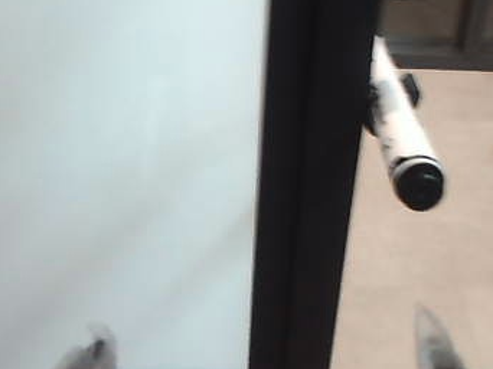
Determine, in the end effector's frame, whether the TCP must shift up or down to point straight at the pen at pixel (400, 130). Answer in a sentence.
For pointing at the pen at pixel (400, 130), the required vertical shift in the end effector's frame is down.

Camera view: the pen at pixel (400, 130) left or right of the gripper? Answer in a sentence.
To bring the tool in line with the pen at pixel (400, 130), nudge it right.

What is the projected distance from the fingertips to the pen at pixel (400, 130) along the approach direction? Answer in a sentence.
Along where the gripper points, the separation between its tips and the pen at pixel (400, 130) is 11.1 cm.

